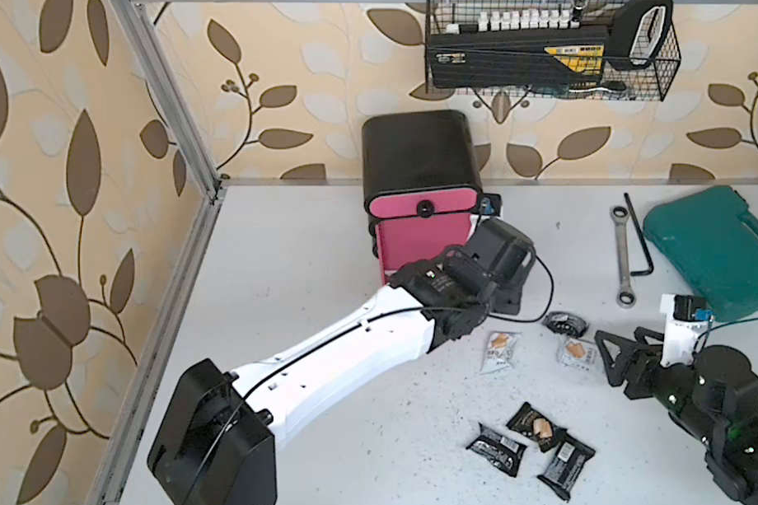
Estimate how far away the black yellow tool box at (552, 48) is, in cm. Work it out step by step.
Real size ≈ 10.9 cm
Edge pixels: (548, 8), (557, 87)
Apparent size = sqrt((557 - 548)^2 + (87 - 8)^2) = 80 px
Focal length ≈ 610 px
Depth = focal length * real size / apparent size = 610 * 10.9 / 80 = 83.1 cm
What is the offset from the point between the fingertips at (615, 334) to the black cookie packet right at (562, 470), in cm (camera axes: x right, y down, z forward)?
-7.5, 19.2, 0.0
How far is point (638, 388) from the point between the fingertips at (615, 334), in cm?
11.0
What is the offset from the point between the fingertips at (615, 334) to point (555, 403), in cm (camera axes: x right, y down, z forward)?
-7.2, 11.8, 8.2
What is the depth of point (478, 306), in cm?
61.9
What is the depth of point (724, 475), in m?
0.64
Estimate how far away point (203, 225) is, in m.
1.22
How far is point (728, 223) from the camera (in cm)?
112.7
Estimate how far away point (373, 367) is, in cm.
53.4
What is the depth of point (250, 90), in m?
1.10
